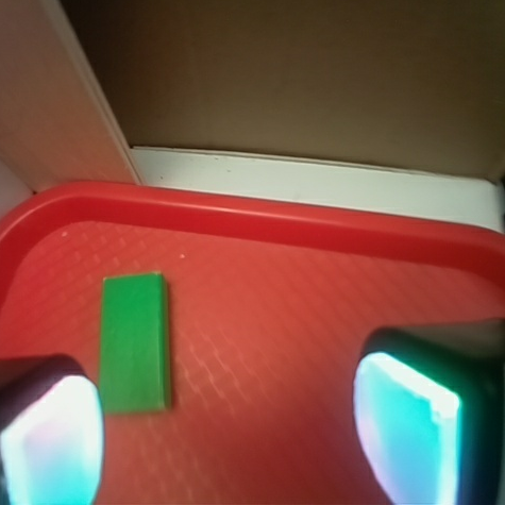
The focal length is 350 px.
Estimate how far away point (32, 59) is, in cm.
11.8
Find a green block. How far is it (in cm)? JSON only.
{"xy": [134, 341], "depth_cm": 16.1}
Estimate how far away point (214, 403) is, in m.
0.160
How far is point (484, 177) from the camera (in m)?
0.205
